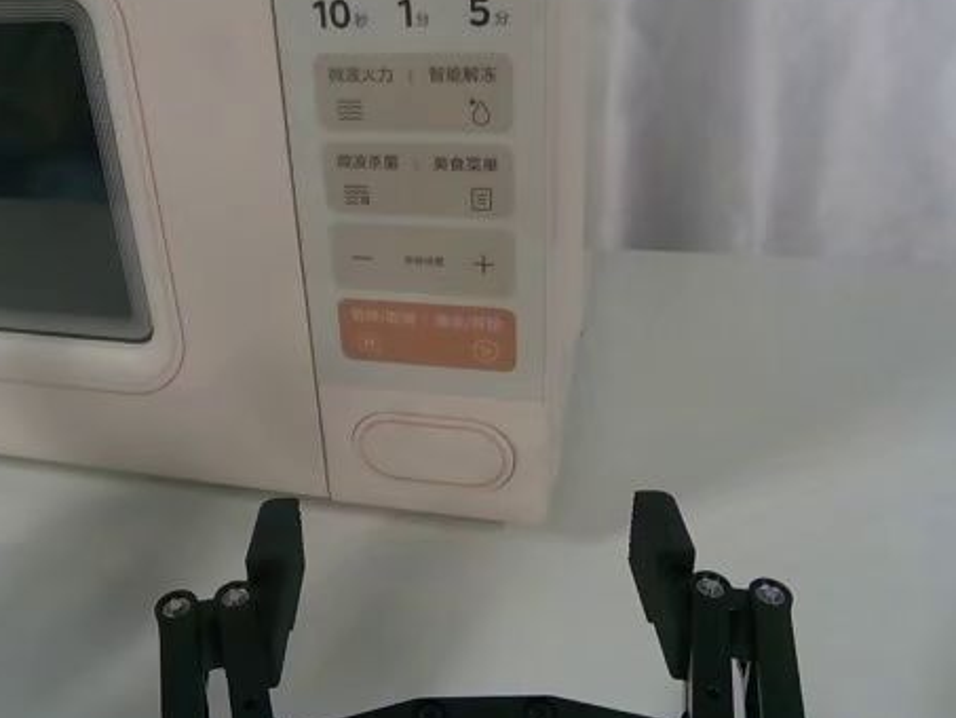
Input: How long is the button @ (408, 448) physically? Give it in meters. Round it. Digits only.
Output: 0.06
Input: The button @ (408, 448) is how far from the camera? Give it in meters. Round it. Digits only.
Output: 0.29
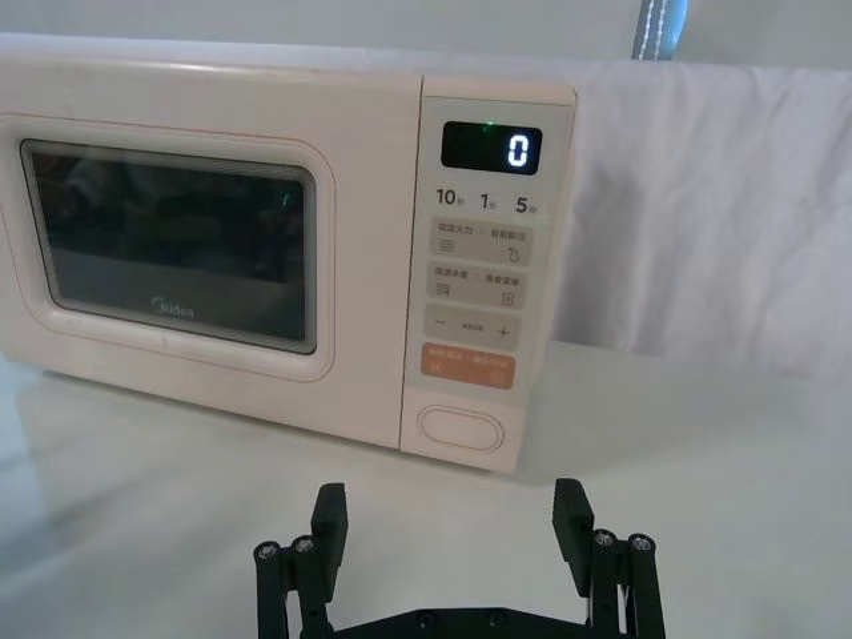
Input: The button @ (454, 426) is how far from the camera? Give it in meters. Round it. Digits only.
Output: 0.35
